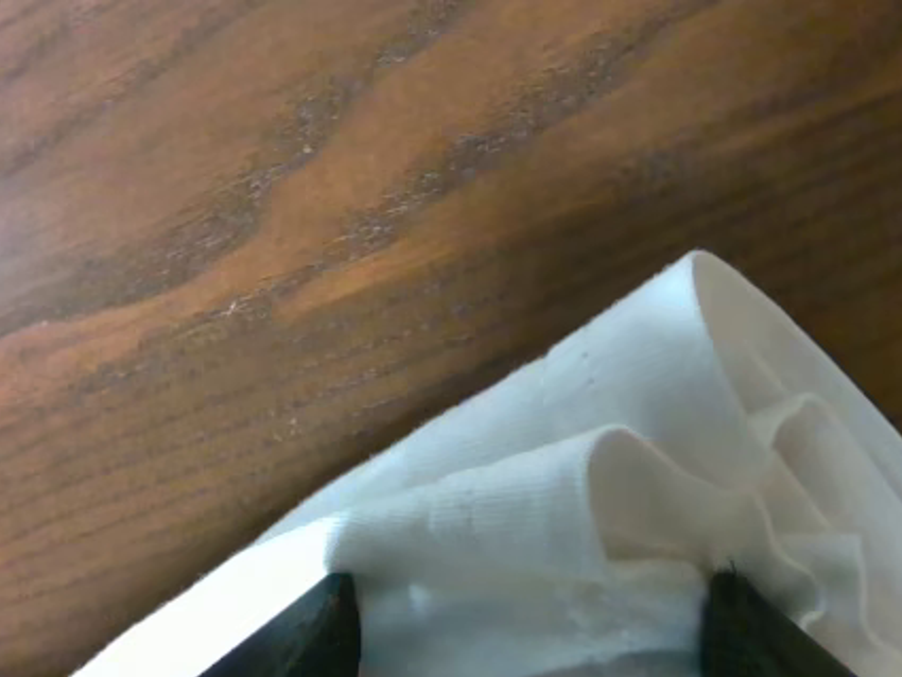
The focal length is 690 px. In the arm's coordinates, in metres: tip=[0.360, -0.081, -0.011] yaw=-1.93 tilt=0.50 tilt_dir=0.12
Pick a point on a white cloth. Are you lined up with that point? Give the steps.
White cloth: at (678, 453)
Going straight down, the gripper lands at: (538, 628)
Offset right in the picture ~ 0.018 m
Offset up in the picture ~ 0.025 m
Picture right, in the arm's axes = (cos(yaw), sin(yaw)) = (cos(-1.93), sin(-1.93)) = (-0.352, -0.936)
Picture up, in the arm's axes = (-sin(yaw), cos(yaw)) = (0.936, -0.352)
Move = offset right * picture right + offset up * picture up = 0.018 * (-0.352, -0.936) + 0.025 * (0.936, -0.352) = (0.017, -0.026) m
New position = tip + move = (0.360, -0.081) + (0.017, -0.026) = (0.377, -0.107) m
Length of the move = sqrt(0.017**2 + (-0.026)**2) = 0.031 m
Lined up (within 0.02 m)? 0.031 >= 0.02, so no
